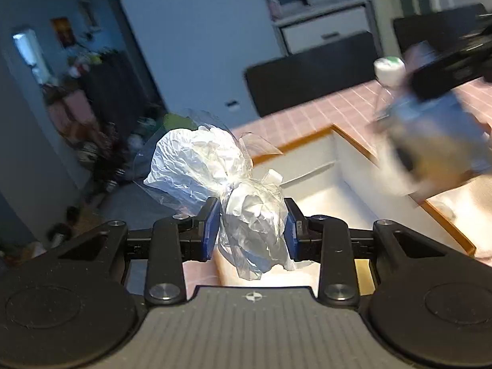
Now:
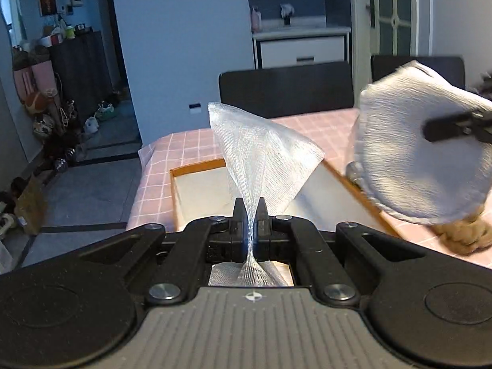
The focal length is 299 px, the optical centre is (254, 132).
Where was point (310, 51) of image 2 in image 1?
[333, 27]
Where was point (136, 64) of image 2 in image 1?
[165, 75]
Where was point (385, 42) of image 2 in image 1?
[406, 2]
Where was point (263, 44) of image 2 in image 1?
[286, 29]
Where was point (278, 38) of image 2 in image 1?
[299, 20]
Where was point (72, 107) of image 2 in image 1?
[112, 129]
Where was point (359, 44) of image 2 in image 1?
[381, 9]
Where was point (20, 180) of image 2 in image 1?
[73, 208]
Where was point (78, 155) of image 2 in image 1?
[127, 174]
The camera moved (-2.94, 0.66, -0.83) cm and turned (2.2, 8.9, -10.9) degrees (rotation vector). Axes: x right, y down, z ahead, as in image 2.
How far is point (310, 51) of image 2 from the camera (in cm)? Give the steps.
Same point in image 1: (333, 27)
Lens distortion: too large to triangulate
Depth ≈ 211.1 cm
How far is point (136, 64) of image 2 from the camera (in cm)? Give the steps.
Same point in image 1: (165, 75)
Lens distortion: too large to triangulate
Depth ≈ 191.2 cm
